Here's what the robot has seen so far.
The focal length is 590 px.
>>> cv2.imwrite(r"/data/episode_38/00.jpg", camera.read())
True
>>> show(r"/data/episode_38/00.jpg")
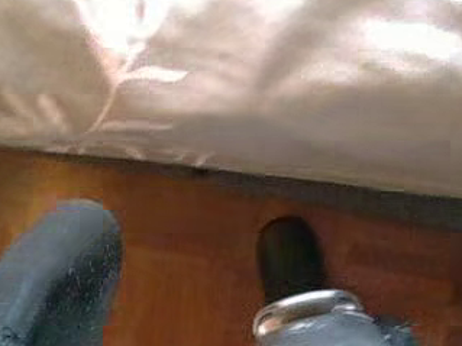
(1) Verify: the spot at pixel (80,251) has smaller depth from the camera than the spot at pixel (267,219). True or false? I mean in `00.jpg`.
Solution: true
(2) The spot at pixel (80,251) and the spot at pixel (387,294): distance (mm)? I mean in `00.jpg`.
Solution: 624mm
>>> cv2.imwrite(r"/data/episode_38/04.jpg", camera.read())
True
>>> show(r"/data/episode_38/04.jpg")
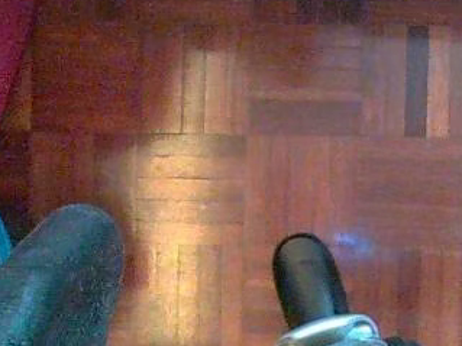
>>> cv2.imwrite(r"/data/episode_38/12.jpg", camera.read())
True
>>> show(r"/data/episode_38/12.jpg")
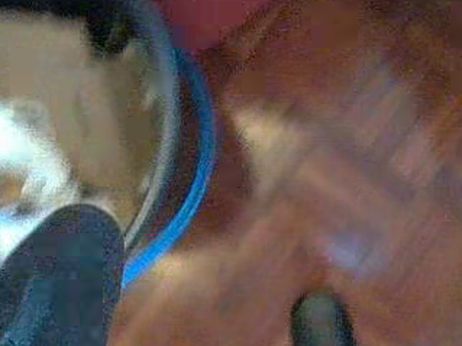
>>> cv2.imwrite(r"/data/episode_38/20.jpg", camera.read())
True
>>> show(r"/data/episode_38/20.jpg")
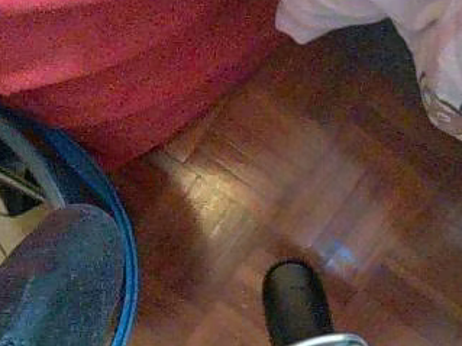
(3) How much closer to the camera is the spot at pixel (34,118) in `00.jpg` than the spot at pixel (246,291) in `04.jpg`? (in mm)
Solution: 346mm
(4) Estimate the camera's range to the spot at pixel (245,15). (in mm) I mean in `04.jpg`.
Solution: 675mm
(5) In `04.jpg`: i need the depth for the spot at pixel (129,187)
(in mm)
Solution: 685mm
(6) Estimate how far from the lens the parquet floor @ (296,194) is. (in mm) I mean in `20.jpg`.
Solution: 665mm
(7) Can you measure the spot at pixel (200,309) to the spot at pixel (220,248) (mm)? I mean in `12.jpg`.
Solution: 73mm
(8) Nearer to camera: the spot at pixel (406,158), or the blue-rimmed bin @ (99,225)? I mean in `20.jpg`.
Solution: the blue-rimmed bin @ (99,225)
